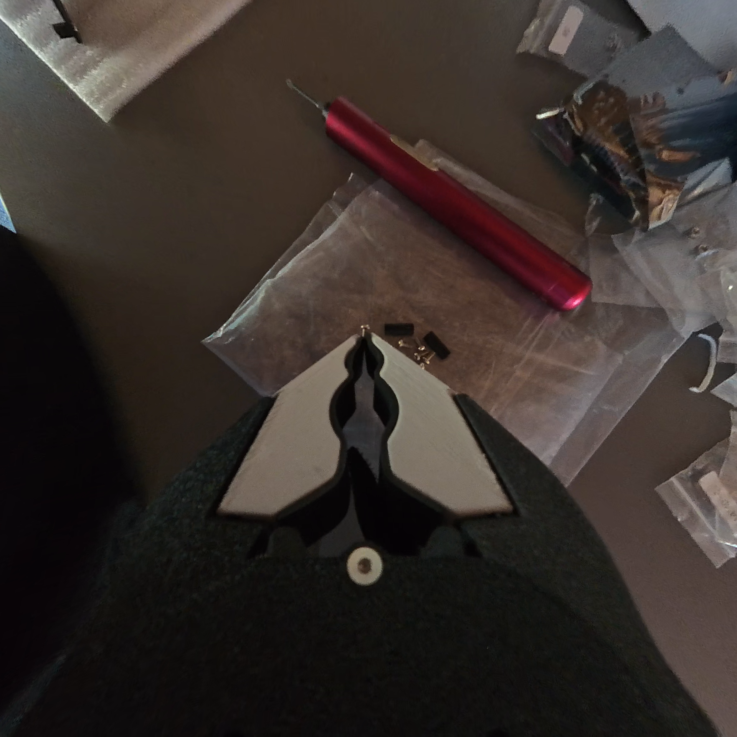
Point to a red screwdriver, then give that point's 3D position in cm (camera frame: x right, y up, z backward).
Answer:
[450,207], at (4.2, 8.2, -15.8)

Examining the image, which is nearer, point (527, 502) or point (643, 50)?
point (527, 502)

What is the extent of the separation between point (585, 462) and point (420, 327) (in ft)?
0.341

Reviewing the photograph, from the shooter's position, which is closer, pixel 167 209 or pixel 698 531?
pixel 698 531

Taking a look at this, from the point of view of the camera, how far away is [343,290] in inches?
6.61

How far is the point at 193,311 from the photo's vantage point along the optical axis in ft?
0.559

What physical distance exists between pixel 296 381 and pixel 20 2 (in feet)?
1.087

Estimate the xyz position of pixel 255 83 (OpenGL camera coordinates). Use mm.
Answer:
(-69, 174, -189)

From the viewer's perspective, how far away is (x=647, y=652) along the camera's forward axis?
0.045 metres

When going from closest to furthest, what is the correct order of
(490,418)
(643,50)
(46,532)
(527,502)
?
(527,502) < (490,418) < (46,532) < (643,50)

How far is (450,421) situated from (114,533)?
175 millimetres

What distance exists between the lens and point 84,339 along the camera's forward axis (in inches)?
6.73

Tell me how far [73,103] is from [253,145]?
12.1cm

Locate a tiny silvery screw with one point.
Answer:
[364, 329]

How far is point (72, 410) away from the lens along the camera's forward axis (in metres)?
0.161

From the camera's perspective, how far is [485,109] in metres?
0.180

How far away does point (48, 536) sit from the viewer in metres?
0.136

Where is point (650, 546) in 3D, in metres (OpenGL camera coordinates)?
(0.131, -0.083, -0.144)

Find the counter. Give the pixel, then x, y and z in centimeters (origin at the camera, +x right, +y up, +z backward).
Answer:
(179, 199), at (-11.0, 9.9, -18.1)

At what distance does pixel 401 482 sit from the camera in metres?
0.070

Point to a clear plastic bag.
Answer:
(498, 359)
